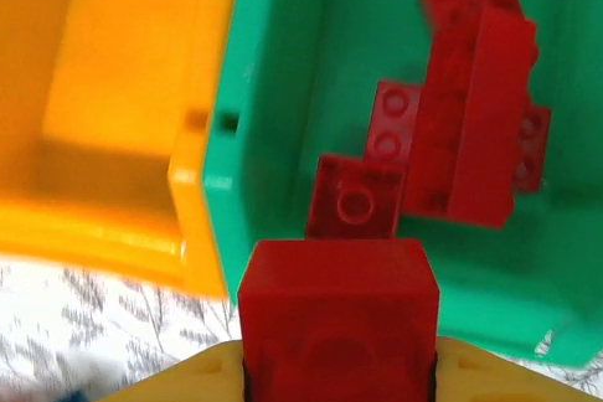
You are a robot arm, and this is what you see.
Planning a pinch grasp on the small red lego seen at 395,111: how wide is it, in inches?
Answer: 0.6 inches
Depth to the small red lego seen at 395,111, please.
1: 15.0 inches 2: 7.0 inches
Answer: 2
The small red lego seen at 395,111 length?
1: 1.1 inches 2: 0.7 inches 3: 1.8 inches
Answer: 1
